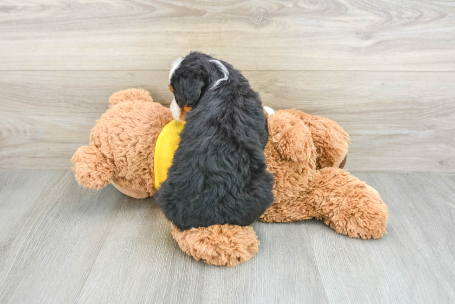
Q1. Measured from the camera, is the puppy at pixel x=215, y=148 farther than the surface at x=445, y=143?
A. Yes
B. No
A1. B

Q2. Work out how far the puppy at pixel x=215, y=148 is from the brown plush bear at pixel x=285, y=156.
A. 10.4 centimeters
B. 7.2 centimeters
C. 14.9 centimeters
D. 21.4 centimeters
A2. C

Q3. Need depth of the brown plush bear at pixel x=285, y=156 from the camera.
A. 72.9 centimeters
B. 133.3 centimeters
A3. A

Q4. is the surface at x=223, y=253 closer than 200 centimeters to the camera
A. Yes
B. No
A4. A

